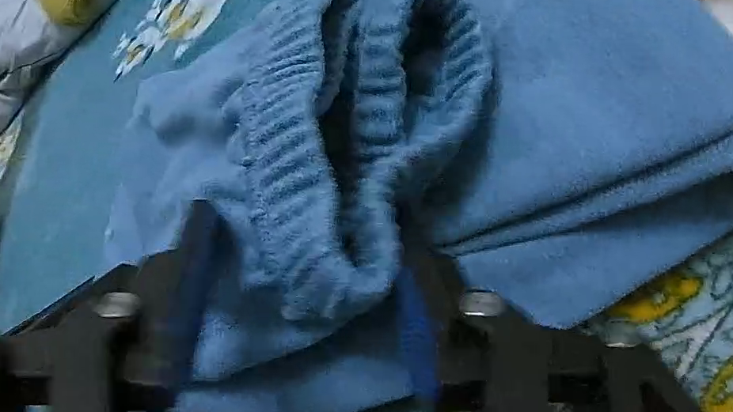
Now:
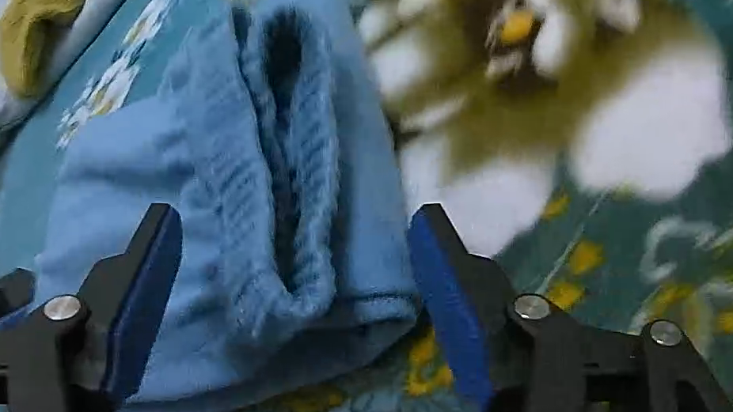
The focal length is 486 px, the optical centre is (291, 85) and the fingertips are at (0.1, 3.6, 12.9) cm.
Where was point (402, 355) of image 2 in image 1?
out of view
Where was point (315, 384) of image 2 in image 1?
[663, 276]
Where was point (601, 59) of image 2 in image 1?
out of view
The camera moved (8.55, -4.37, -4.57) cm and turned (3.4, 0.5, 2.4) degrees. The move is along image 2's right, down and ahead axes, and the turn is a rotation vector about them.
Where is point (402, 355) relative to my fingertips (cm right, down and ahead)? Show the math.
In image 1: out of view, so can't triangulate
Depth by eye ≈ 11.7 cm
Right of the camera ≈ 3.1 cm
Down from the camera ≈ 7.5 cm
Offset = (right, down, depth) − fingertips = (3.1, 7.5, 11.7) − (0.1, 3.6, 12.9) = (3.0, 3.9, -1.2) cm
Between the fingers? no
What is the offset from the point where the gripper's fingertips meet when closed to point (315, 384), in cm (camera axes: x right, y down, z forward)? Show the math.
In image 1: (663, 276)
Lens distortion: too large to triangulate
Depth by eye ≈ 12.9 cm
Right of the camera ≈ 0.7 cm
Down from the camera ≈ 9.2 cm
Offset = (right, down, depth) − fingertips = (0.7, 9.2, 12.9) − (0.1, 3.6, 12.9) = (0.6, 5.6, 0.0) cm
Between the fingers? no
